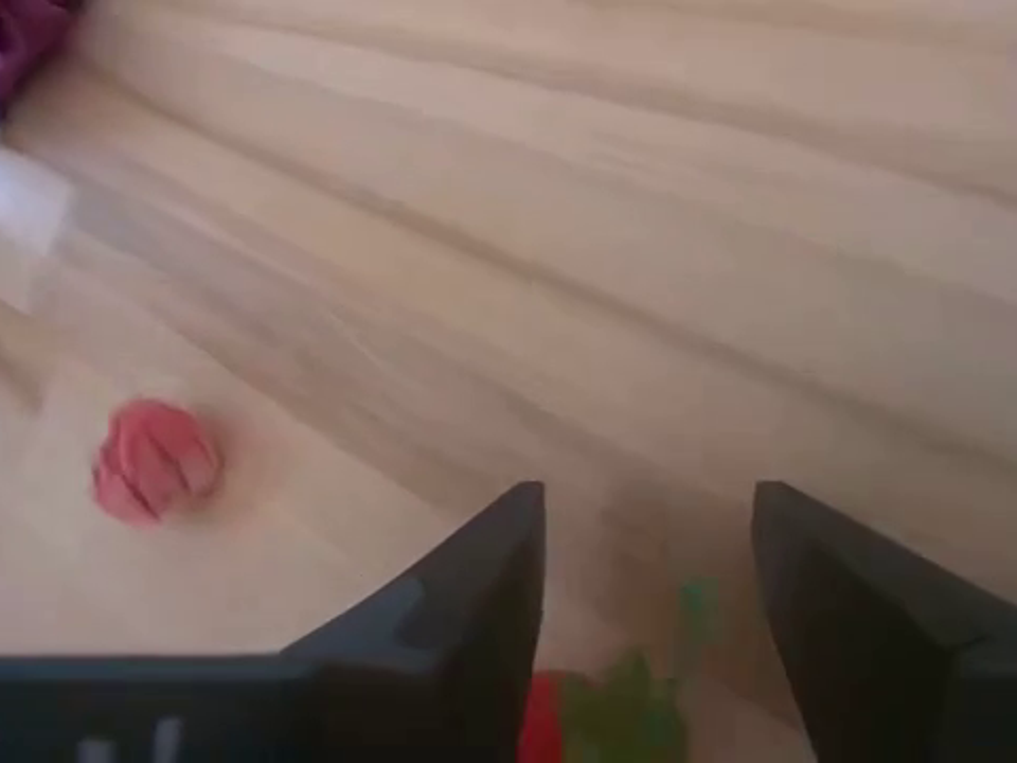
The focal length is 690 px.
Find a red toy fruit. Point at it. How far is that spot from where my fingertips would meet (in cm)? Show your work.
Where the fingertips would meet: pixel (662, 499), depth ≈ 10.9 cm
Red toy fruit: pixel (159, 463), depth ≈ 14.9 cm
Ahead = object depth - fingertip depth = 14.9 - 10.9 = 4.0 cm
Right of the fingertips ≈ -10.6 cm
Down from the fingertips ≈ -0.1 cm
Total distance = sqrt(ahead^2 + right^2 + down^2) = sqrt(4.0^2 + (-10.6)^2 + (-0.1)^2) = 11.3 cm
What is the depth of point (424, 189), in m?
0.150
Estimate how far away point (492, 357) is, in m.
0.137
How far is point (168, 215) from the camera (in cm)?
18.4
